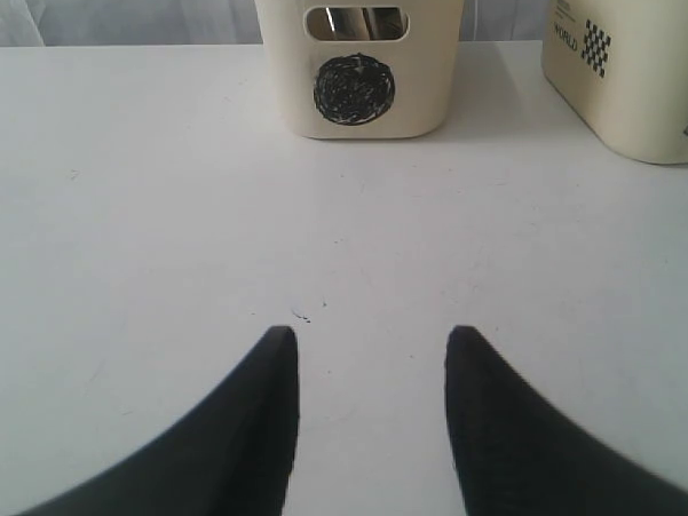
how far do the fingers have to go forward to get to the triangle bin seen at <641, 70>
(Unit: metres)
0.33

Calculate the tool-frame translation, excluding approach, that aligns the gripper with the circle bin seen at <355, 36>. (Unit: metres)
0.01 left, then 0.05 up

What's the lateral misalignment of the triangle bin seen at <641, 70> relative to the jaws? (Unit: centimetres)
20 right

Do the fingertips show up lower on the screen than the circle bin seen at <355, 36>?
yes

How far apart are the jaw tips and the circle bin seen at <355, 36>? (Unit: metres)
0.37

